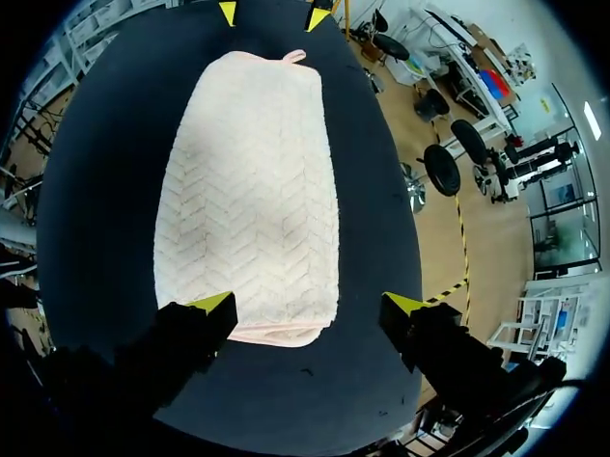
Find the depth of the towel located at 249,201. Report lengths in mm. A rough figure will do. Tell me briefly. Approximately 198 millimeters.
Is the surface at 369,60 at a shallower depth than the surface at 255,107? Nope
What's the depth of the surface at 272,135 in this frame? Report lengths in mm. A rough figure will do. Tell me briefly. 217 millimeters from the camera.
Identify the one closer to the camera: the surface at 262,153 or the surface at 167,266. Tell me briefly. The surface at 167,266 is nearer the lens.
